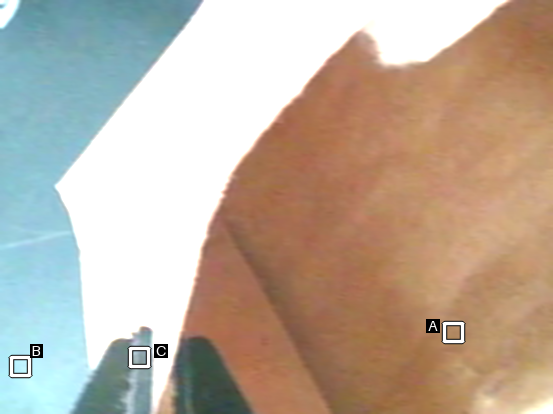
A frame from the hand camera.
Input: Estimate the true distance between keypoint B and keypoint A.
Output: 26.3 cm
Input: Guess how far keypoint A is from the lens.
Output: 32.4 cm
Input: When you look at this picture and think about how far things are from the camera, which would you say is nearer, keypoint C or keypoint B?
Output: keypoint C
